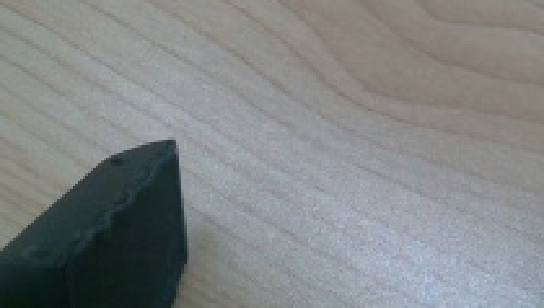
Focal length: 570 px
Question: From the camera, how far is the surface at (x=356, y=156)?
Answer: Close to 4.4 in.

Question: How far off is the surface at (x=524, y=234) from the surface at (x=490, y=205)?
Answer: Close to 0.3 in.

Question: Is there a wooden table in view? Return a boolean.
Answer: true

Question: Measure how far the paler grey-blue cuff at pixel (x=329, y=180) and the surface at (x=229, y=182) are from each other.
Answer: There isn't a paler grey-blue cuff in this view.

